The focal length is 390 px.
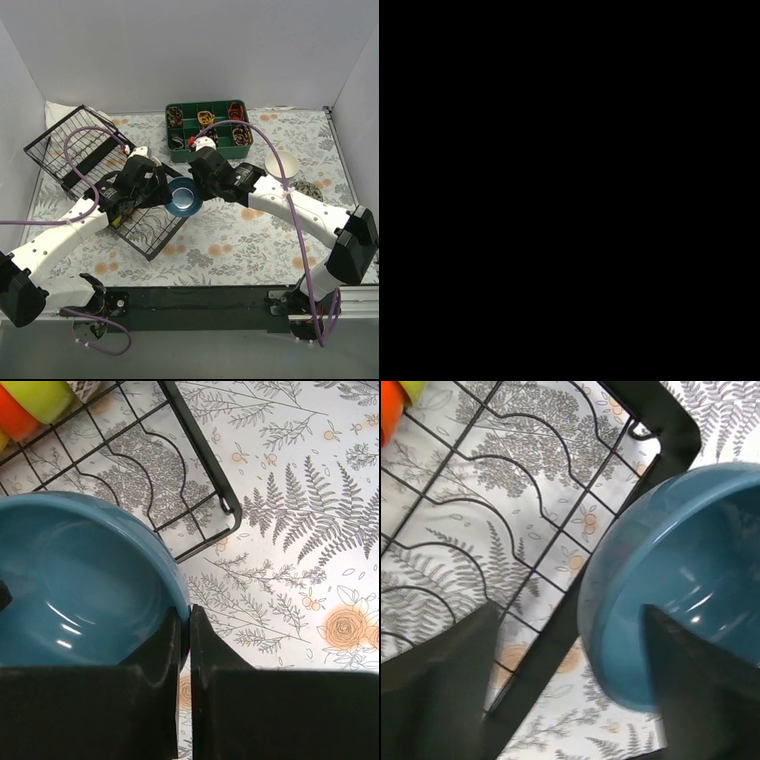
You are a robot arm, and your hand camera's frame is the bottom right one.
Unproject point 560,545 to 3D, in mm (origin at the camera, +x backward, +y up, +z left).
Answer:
(-313, 20, 8)

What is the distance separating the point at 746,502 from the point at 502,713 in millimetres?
224

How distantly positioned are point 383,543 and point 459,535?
0.05 metres

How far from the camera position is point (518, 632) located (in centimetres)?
31.5

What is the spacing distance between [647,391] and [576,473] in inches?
3.14

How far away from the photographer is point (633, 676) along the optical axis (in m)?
0.17

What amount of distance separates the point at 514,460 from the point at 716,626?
0.18 m

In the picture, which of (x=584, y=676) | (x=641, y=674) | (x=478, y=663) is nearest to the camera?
(x=478, y=663)

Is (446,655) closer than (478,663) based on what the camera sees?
Yes

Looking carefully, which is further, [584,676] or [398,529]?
[584,676]

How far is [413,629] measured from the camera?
28.7cm

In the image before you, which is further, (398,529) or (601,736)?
(601,736)

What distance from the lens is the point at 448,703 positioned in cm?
8.9

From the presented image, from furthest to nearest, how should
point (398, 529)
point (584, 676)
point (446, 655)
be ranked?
1. point (584, 676)
2. point (398, 529)
3. point (446, 655)

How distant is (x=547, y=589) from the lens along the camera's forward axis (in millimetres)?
316

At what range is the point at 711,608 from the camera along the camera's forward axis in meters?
0.20

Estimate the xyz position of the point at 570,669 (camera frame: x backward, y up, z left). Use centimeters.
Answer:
(-33.8, -8.5, 0.0)

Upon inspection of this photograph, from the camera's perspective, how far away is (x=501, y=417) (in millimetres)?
279

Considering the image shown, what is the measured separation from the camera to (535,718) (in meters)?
0.34

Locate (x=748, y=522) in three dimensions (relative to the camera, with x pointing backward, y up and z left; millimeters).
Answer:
(-180, 22, -83)

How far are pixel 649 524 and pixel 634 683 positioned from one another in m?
0.08

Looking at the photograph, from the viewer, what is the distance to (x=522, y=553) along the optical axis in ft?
1.00

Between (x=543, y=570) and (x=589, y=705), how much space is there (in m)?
0.13
